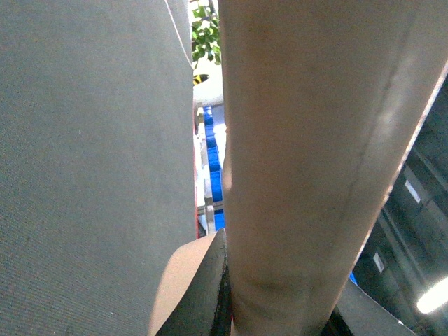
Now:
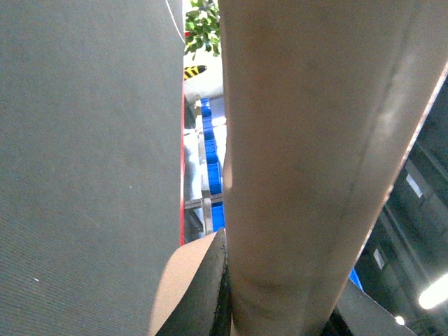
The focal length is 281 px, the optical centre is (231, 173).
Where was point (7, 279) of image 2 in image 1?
[90, 305]
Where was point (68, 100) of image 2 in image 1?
[114, 155]
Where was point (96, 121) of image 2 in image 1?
[132, 166]
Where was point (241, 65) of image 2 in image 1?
on the gripper
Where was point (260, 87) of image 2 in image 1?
on the gripper
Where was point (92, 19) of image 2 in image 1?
[124, 75]
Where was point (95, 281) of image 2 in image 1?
[139, 301]
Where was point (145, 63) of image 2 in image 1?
[162, 98]
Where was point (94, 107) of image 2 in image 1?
[130, 154]
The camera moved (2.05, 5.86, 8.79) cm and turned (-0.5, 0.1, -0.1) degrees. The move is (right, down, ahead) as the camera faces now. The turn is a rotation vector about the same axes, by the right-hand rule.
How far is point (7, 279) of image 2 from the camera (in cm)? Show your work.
In image 1: (90, 305)
Lens distortion: small
Corrected for the turn = (90, 305) rotated by (0.5, -0.1, 0.1) degrees = (90, 302)
Parallax in x = 90 − 7 = 83 px
Pixels from centre = 90 − 231 = -141 px
Depth = (focal length × move right − pixels from centre × move ahead) ÷ parallax = (281 × 2.05 − (-141) × 8.79) ÷ 83 = (576.05 − (-1239.39)) ÷ 83 = 1815.44 ÷ 83 = 21.9 cm
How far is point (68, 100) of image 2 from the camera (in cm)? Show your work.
In image 1: (114, 155)
Lens distortion: small
Corrected for the turn = (114, 155) rotated by (0.5, -0.1, 0.1) degrees = (113, 152)
Parallax in y = 152 − 100 = 52 px
Pixels from centre = 152 − 173 = -21 px
Depth = (focal length × move down − pixels from centre × move ahead) ÷ parallax = (281 × 5.86 − (-21) × 8.79) ÷ 52 = (1646.66 − (-184.59)) ÷ 52 = 1831.25 ÷ 52 = 35.2 cm
